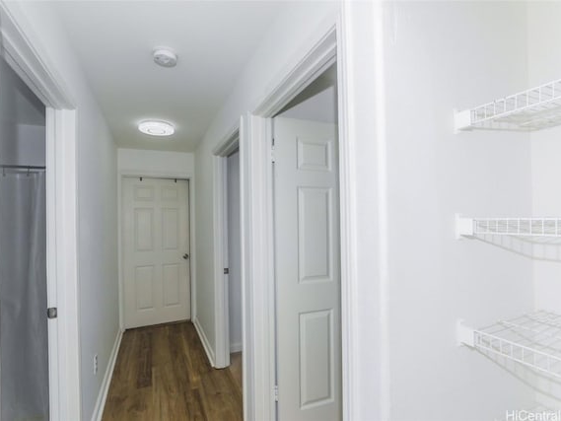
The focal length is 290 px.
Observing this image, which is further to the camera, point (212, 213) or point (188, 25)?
point (212, 213)

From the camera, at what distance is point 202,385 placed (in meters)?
2.43

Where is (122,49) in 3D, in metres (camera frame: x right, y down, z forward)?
(-0.86, -0.87, 1.57)

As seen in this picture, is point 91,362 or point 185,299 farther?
point 185,299

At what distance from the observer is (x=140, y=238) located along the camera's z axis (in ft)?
12.4

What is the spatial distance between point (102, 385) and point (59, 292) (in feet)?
3.83

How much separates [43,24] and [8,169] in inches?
23.4

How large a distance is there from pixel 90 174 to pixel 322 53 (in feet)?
5.69

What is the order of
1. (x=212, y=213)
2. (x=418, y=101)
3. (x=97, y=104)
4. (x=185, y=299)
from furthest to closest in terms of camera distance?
(x=185, y=299)
(x=212, y=213)
(x=97, y=104)
(x=418, y=101)

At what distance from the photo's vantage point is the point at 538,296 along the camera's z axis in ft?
3.20

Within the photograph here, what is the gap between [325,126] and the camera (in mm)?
1971

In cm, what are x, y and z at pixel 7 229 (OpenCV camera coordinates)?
(-109, 7, 114)

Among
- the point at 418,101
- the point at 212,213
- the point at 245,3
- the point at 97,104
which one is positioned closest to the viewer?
the point at 418,101

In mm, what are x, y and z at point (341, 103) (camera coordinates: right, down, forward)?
(175, -309, 853)

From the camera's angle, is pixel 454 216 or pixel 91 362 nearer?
pixel 454 216

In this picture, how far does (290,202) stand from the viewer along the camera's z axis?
181 cm

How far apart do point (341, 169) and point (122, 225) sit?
3550mm

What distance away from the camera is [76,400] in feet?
4.88

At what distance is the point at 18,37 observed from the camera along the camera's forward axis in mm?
922

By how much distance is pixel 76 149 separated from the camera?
1.57 metres

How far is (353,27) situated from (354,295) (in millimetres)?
739

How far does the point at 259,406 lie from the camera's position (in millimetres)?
1708

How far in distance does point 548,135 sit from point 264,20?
3.93 ft
